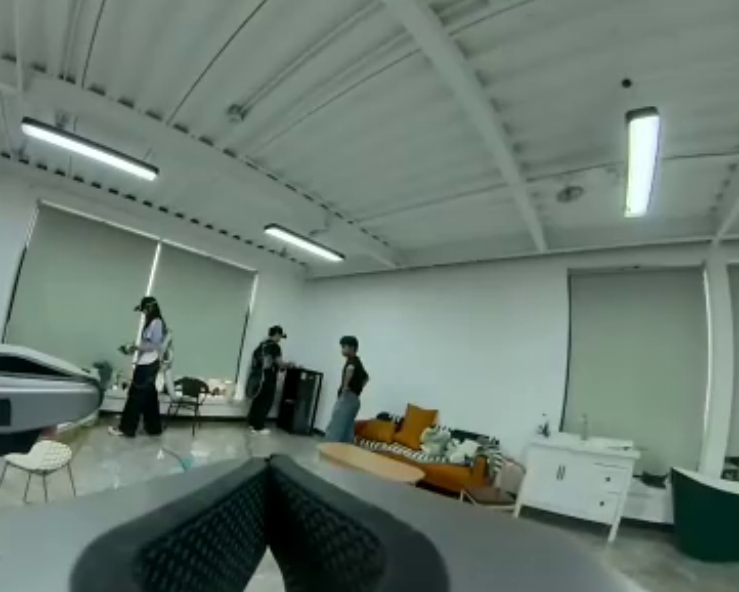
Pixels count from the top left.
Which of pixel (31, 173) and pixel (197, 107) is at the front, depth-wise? pixel (197, 107)
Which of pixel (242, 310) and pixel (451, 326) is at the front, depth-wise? pixel (451, 326)
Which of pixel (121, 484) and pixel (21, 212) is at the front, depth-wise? pixel (121, 484)
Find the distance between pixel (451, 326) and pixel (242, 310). 3.17 m
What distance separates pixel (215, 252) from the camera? 4.29 m
